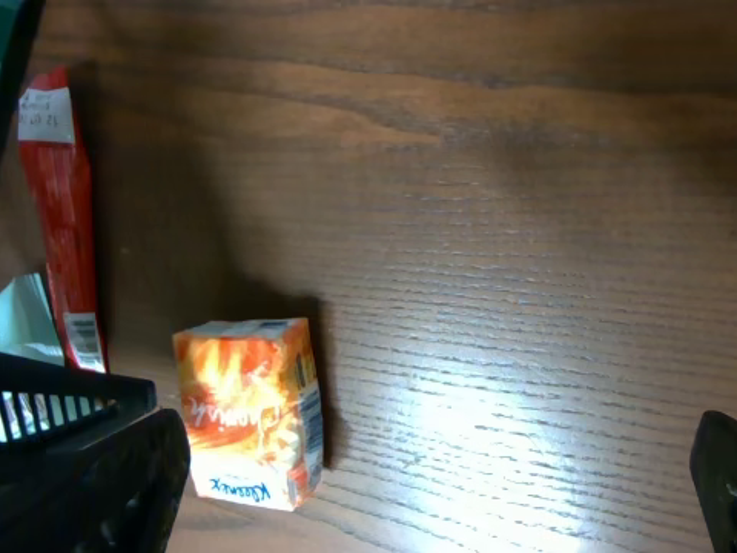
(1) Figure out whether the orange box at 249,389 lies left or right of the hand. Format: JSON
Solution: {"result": "left"}
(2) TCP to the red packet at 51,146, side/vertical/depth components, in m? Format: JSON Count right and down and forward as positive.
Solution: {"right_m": -0.179, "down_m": -0.030, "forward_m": 0.160}
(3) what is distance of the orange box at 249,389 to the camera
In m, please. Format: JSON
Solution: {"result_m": 0.194}
